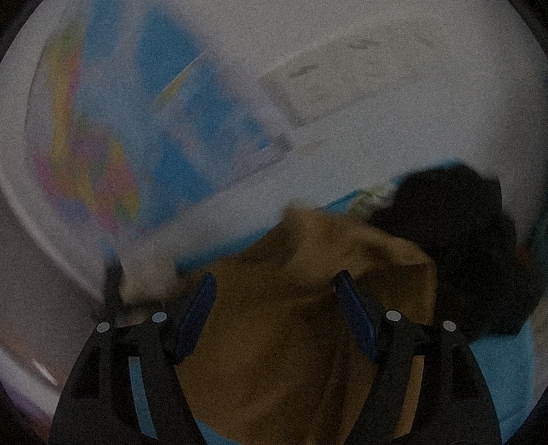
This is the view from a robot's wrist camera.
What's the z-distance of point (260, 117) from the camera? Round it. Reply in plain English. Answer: 25 cm.
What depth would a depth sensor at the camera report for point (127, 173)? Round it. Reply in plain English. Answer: About 34 cm from the camera.
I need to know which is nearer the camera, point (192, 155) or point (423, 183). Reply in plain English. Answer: Point (423, 183) sits closer.
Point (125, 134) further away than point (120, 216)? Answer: no
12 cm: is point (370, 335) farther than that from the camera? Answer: no
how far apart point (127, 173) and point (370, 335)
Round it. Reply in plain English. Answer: 45 cm
